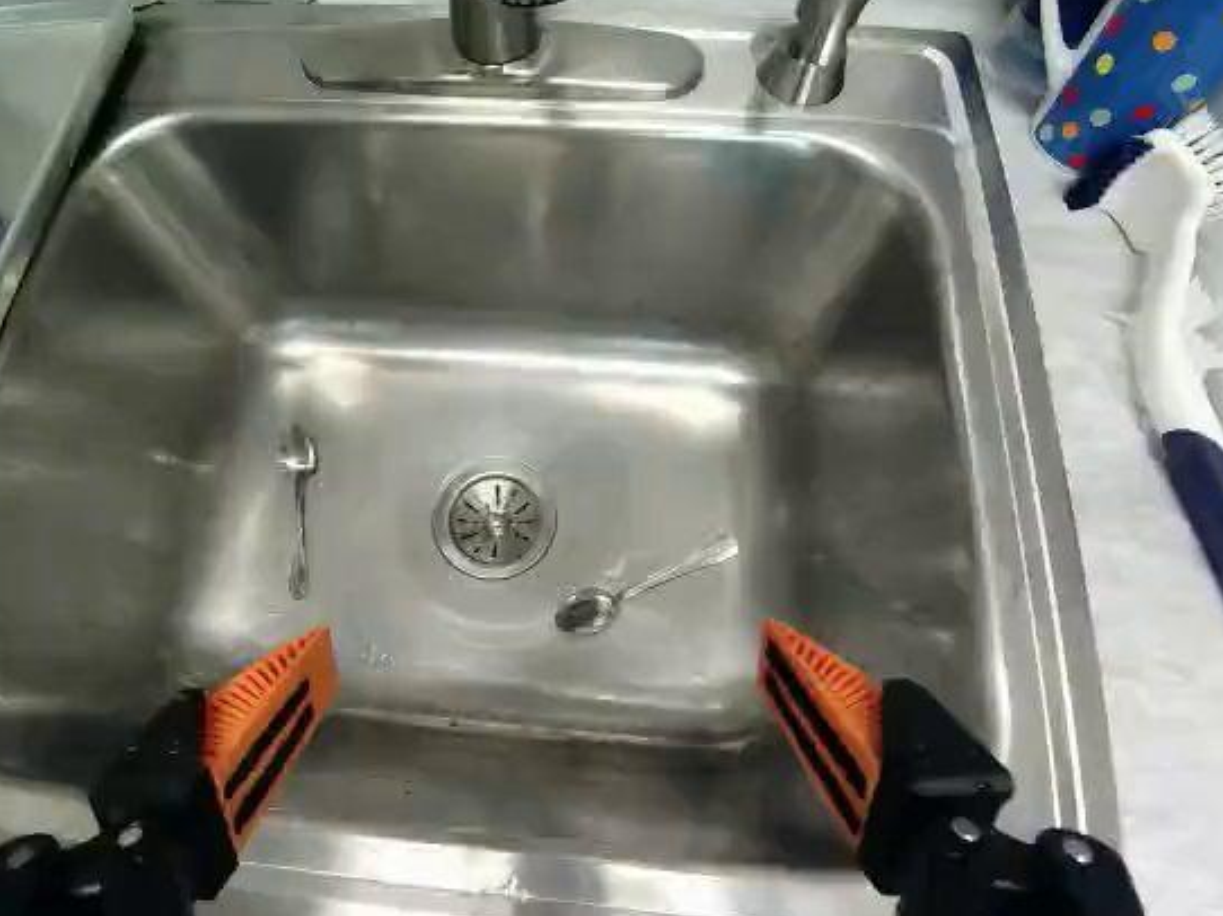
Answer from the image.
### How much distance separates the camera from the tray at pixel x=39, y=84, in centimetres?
Measured from the camera, the tray at pixel x=39, y=84 is 35.5 cm away.

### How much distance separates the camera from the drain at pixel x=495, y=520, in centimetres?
Measured from the camera, the drain at pixel x=495, y=520 is 48.4 cm away.

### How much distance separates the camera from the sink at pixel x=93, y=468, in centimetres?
Measured from the camera, the sink at pixel x=93, y=468 is 36.3 cm away.

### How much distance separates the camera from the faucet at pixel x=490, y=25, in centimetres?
Measured from the camera, the faucet at pixel x=490, y=25 is 30.8 cm away.

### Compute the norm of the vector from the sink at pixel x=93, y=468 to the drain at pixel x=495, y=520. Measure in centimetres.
A straight line from the sink at pixel x=93, y=468 to the drain at pixel x=495, y=520 would be 29.2 cm long.

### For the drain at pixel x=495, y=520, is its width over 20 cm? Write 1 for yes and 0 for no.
0

